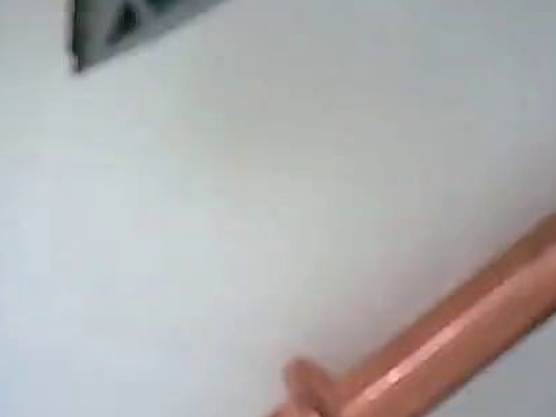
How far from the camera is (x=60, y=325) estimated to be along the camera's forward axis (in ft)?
0.560

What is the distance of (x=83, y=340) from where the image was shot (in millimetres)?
169

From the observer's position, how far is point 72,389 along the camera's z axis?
163 mm

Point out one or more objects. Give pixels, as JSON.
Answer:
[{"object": "outlying bolt", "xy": [472, 333]}]

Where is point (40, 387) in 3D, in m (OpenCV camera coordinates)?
(-0.064, 0.048, 0.162)

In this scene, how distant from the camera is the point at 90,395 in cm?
16.2

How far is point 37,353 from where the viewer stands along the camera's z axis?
0.166m

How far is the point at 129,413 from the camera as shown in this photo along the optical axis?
16.1cm

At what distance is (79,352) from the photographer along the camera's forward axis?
0.168 m

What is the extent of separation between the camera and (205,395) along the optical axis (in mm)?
166
